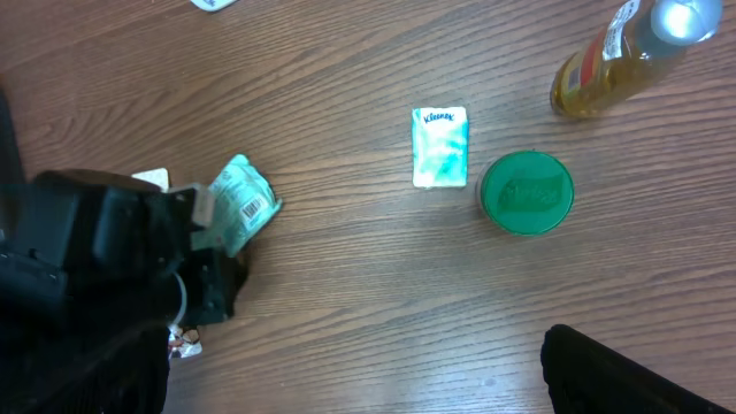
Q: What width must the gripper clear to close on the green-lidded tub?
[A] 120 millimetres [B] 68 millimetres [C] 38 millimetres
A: B
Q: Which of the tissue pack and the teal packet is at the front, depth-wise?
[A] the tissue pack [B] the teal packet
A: A
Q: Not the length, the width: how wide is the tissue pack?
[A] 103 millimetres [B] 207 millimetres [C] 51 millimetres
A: C
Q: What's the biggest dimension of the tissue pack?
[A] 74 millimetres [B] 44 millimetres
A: A
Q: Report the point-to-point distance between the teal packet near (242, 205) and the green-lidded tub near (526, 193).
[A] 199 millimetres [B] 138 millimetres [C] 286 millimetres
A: C
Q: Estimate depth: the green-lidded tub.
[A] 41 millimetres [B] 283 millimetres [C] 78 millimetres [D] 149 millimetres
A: B
